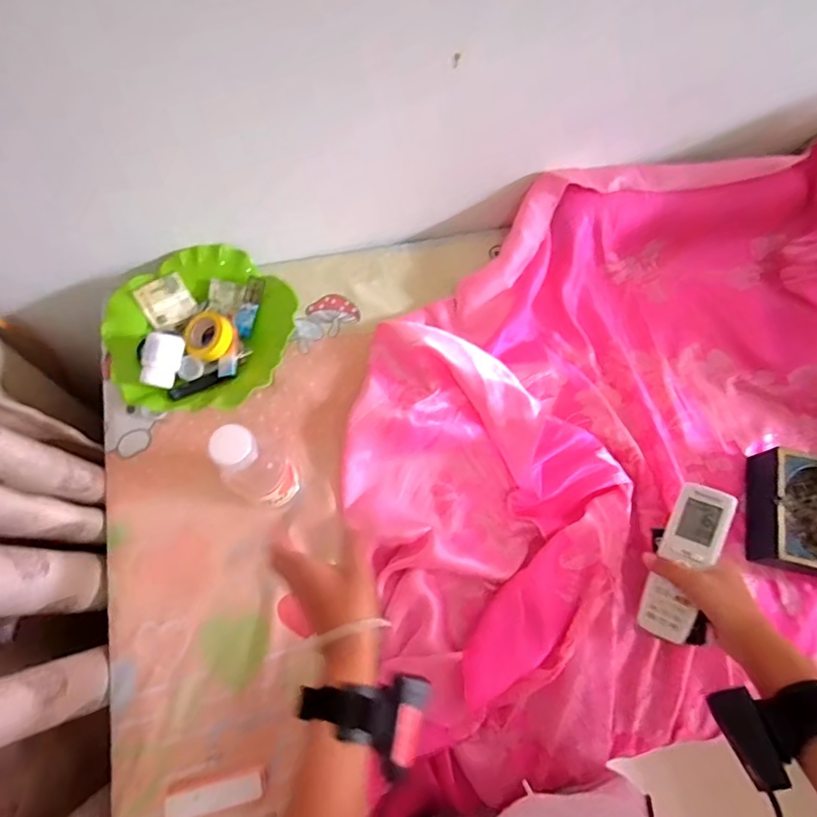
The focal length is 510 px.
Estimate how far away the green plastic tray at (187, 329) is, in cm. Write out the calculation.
Edges: (101, 325), (295, 325)
Actual span ~ 25.2 cm
Apparent span = 295 - 101 = 194 px
Depth = focal length * actual span / apparent span = 510 * 25.2 / 194 = 66.2 cm
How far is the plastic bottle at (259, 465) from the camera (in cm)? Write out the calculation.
Edges: (209, 437), (293, 498)
Actual span ~ 10.9 cm
Apparent span = sqrt((293 - 209)**2 + (498 - 437)**2) = 104 px
Depth = focal length * actual span / apparent span = 510 * 10.9 / 104 = 53.5 cm
